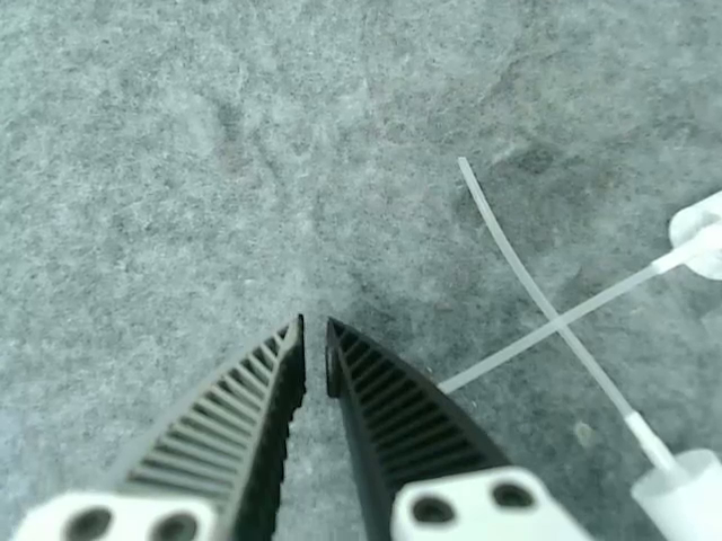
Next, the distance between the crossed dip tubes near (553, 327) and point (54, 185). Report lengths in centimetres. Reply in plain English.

Just about 16.3 centimeters.

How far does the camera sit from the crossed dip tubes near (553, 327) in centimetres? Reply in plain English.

14.9 centimeters.

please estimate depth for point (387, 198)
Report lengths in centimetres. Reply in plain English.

Point (387, 198) sits about 15.9 centimeters away.

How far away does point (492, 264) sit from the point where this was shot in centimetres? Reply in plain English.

About 15.3 centimeters.

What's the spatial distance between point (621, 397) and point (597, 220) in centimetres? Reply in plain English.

Close to 5.2 centimeters.

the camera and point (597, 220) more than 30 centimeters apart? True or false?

False.

